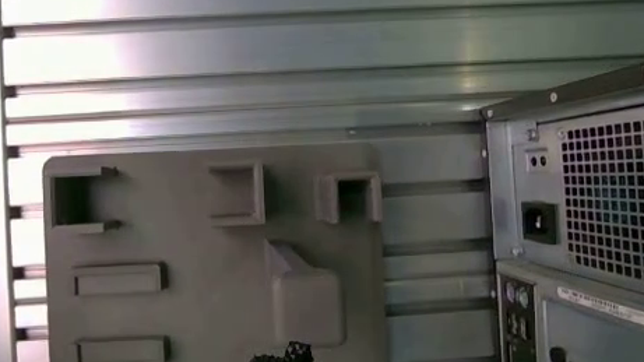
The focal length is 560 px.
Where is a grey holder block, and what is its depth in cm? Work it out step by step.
Position in the image: (308, 298)
Opposite edges: (272, 297), (340, 288)
Apparent size = sqrt((340 - 272)^2 + (297 - 288)^2) = 69 px
True size: about 2.7 cm
Depth = focal length * true size / apparent size = 560 * 2.7 / 69 = 21.9 cm
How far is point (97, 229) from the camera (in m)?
0.319
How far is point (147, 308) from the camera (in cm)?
35.6
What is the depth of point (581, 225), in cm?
29.3
